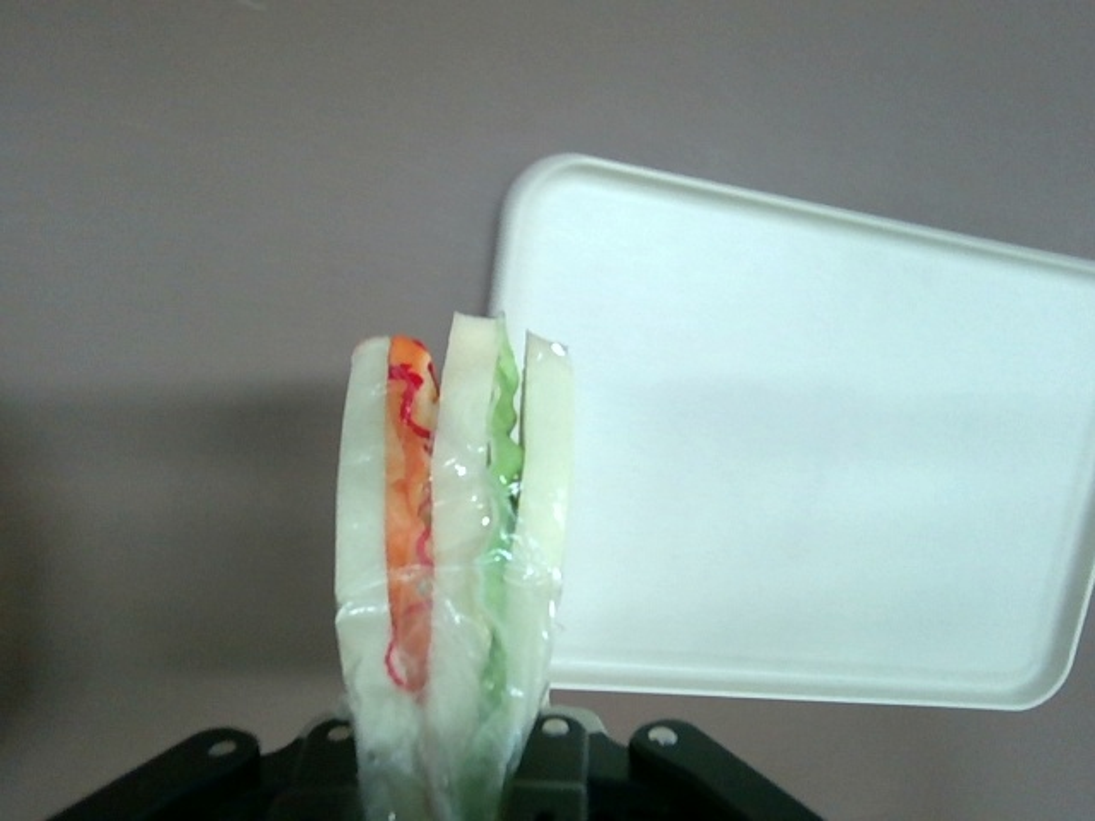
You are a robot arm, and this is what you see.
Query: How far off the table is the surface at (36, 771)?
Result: 0.0 cm
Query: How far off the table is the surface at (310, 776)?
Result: 24.0 cm
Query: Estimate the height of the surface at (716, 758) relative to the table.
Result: 24.5 cm
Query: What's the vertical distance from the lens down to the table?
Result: 33.6 cm
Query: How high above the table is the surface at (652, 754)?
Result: 24.2 cm
